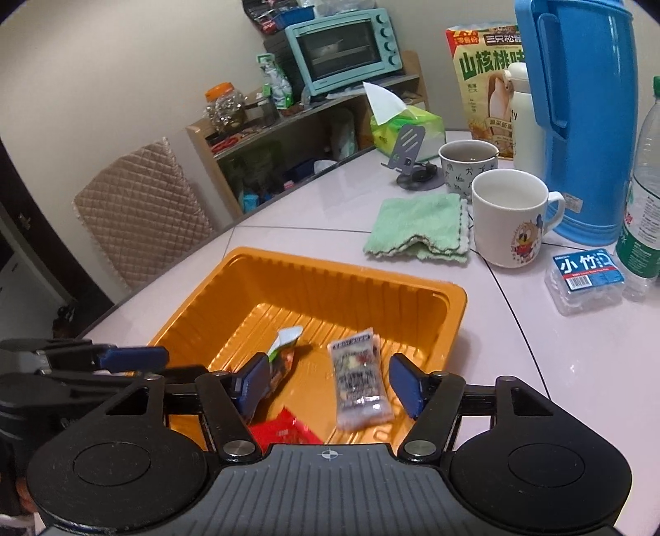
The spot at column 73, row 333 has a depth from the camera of 194.1 cm.
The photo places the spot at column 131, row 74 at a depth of 81.6 cm.
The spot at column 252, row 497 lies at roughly 4.3 cm from the camera.
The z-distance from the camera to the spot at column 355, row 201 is 49.2 cm.
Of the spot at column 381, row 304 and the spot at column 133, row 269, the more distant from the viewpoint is the spot at column 133, row 269.
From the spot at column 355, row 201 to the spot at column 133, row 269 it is 94.6 cm.
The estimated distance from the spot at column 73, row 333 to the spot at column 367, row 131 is 268.5 cm.
